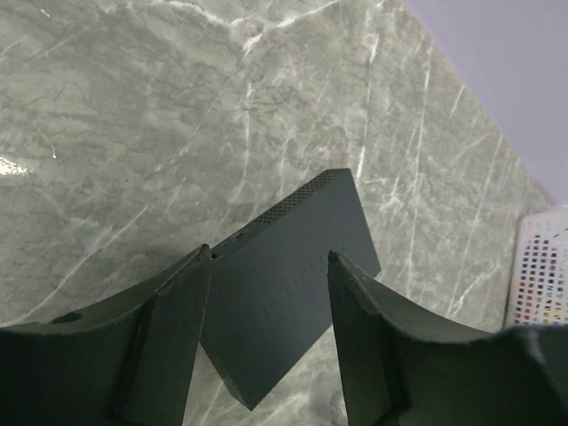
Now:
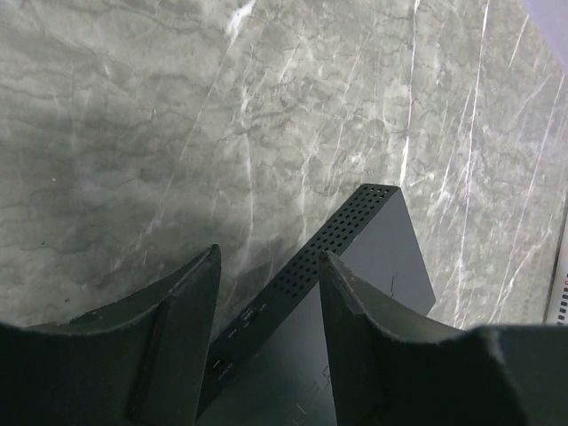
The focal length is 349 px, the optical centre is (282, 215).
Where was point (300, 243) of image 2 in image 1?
[277, 197]
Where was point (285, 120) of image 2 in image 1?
[274, 109]
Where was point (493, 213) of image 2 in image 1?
[439, 229]
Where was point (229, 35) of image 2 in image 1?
[244, 51]
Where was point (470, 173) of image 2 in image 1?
[418, 189]
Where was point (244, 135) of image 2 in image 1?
[247, 111]
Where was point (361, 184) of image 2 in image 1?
[326, 169]
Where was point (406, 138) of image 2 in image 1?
[363, 146]
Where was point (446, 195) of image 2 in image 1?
[396, 200]
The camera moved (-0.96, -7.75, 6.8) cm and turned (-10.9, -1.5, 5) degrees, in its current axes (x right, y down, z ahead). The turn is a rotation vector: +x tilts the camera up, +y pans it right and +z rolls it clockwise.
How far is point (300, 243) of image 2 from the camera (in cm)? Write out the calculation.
In image 1: (277, 197)
Lens distortion: small
With the camera's turn undone = (277, 197) rotated by (10.9, 1.5, -5) degrees = (282, 129)
Parallax in y = 129 − 243 = -114 px
Pixels from centre = 129 − 215 = -86 px
Depth = (focal length × move down − pixels from centre × move ahead) / parallax = (349 × (-7.75) − (-86) × 6.8) / (-114) = (-2704.75 − (-584.8)) / (-114) = -2119.95 / (-114) = 18.6 cm
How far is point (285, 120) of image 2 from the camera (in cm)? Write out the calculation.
In image 1: (274, 109)
Lens distortion: small
With the camera's turn undone = (274, 109) rotated by (10.9, 1.5, -5) degrees = (270, 32)
Parallax in y = 32 − 120 = -88 px
Pixels from centre = 32 − 215 = -183 px
Depth = (focal length × move down − pixels from centre × move ahead) / parallax = (349 × (-7.75) − (-183) × 6.8) / (-88) = (-2704.75 − (-1244.4)) / (-88) = -1460.35 / (-88) = 16.6 cm
